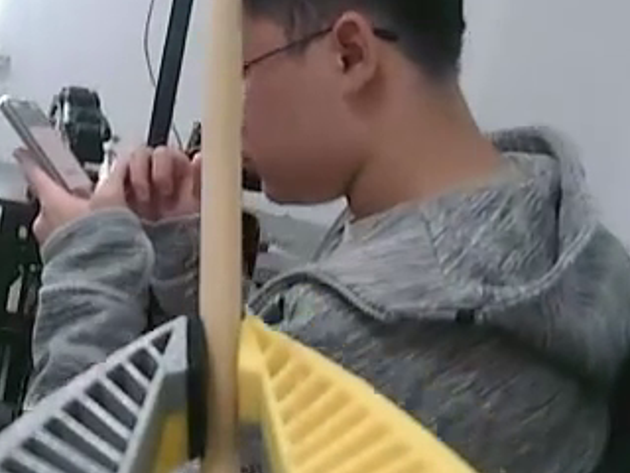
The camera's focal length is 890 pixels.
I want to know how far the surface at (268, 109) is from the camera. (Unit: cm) The camera sees the surface at (268, 109) at a depth of 60.7 centimetres.
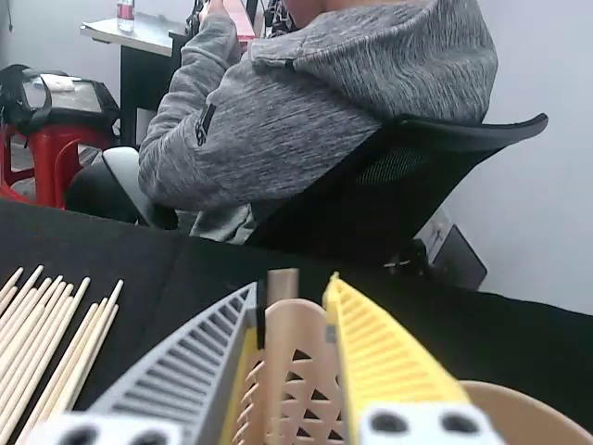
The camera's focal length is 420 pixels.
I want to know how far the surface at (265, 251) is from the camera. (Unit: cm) The camera sees the surface at (265, 251) at a depth of 48.3 centimetres.
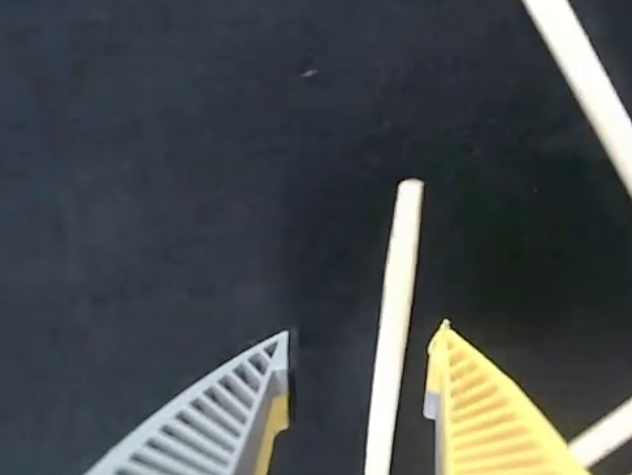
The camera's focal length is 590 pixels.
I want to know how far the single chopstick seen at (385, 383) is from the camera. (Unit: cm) The camera sees the single chopstick seen at (385, 383) at a depth of 13.4 centimetres.
